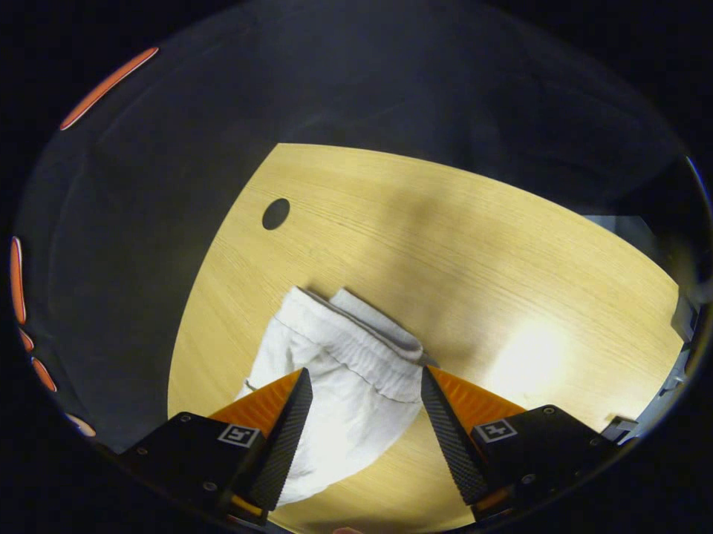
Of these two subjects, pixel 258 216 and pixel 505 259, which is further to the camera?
pixel 258 216

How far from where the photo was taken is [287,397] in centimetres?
10.0

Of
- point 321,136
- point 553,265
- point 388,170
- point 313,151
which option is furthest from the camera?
point 321,136

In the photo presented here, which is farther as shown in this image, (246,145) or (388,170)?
(246,145)

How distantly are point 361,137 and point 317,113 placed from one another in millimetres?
121

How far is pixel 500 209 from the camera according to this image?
0.199 metres

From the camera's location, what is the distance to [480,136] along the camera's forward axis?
499 millimetres

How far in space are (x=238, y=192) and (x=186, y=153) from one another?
0.145 metres

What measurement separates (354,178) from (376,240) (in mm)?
109

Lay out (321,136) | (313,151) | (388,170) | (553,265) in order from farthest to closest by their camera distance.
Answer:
1. (321,136)
2. (313,151)
3. (388,170)
4. (553,265)

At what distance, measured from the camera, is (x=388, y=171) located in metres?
0.269

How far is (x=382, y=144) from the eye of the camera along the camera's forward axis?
1.595ft

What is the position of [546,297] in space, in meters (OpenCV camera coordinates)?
(0.167, 0.029, 0.159)

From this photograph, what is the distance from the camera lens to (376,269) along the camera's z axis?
23.7 centimetres

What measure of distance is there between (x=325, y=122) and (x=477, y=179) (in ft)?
1.143

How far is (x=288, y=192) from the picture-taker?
335 millimetres

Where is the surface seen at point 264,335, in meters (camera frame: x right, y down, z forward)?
(-0.107, 0.090, 0.251)

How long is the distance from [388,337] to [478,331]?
0.269 feet

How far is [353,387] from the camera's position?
20.1 cm

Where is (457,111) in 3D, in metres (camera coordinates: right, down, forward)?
(0.248, -0.439, 0.428)

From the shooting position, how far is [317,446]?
192mm

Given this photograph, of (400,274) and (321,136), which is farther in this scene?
(321,136)

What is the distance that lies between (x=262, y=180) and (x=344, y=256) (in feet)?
0.847
